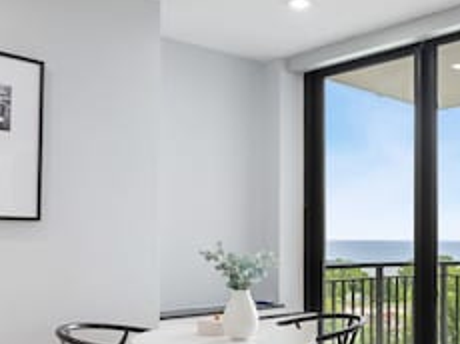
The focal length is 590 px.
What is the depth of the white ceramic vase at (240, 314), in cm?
279.3
